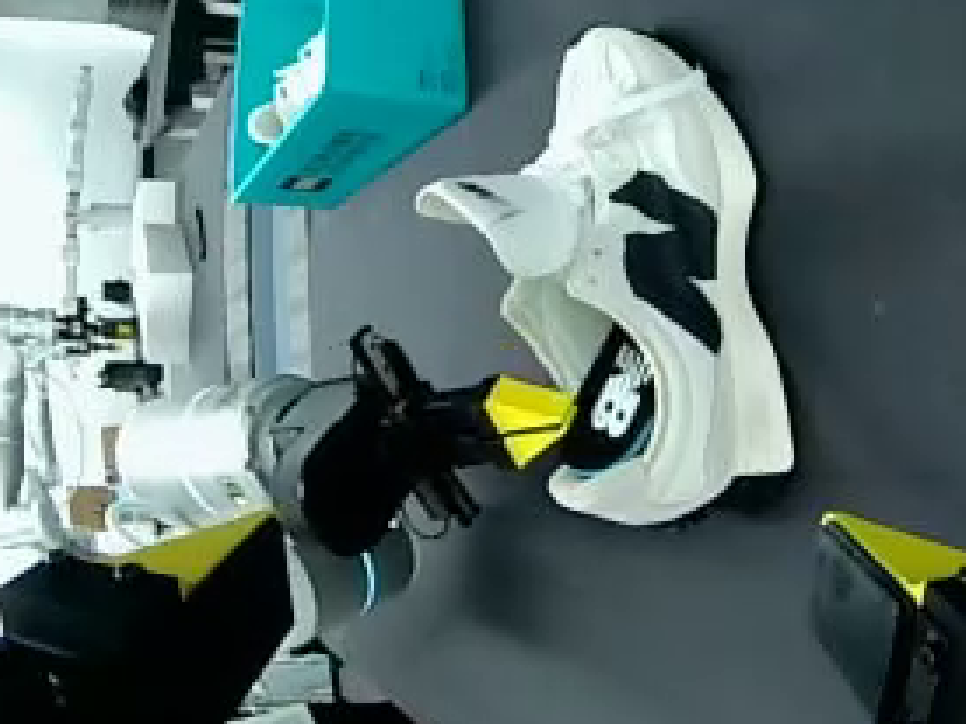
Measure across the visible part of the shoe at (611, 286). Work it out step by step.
Real span ≈ 13.5 cm
Endpoints: (515, 331), (746, 223)
Apparent span = √((746 − 515)² + (331 − 223)²) = 255 px
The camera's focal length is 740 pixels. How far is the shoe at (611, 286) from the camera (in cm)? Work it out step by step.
Distance from the camera = focal length × real span ÷ apparent span = 740 × 13.5 ÷ 255 = 39.2 cm
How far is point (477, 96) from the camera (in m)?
0.64
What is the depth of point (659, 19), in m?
0.46
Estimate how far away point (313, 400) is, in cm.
42.4
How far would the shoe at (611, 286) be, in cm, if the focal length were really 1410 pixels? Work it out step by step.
Distance from the camera = focal length × real span ÷ apparent span = 1410 × 13.5 ÷ 255 = 74.6 cm
